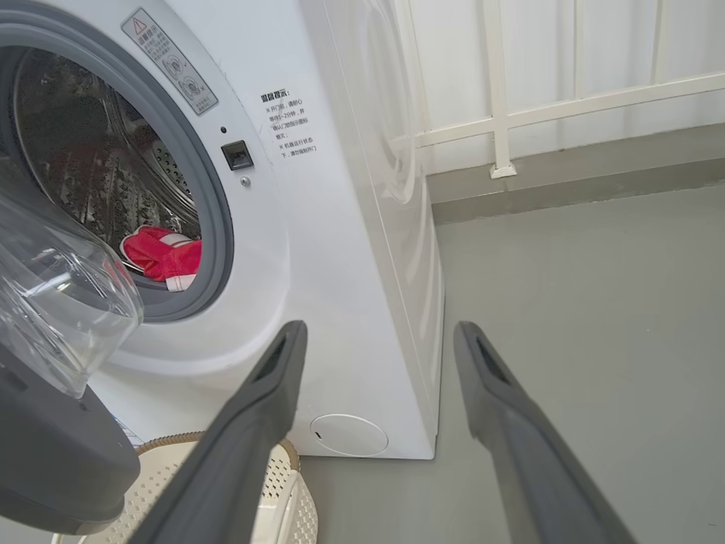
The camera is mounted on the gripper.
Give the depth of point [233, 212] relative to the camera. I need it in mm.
From the lens, point [233, 212] is about 352 mm away.

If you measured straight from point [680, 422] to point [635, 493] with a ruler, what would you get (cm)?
The 3D distance between point [680, 422] and point [635, 493] comes to 12.6 cm.

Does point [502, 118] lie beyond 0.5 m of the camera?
Yes

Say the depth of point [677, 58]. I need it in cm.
The range from the camera to point [677, 58] is 89.6 cm.

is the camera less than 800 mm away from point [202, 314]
Yes

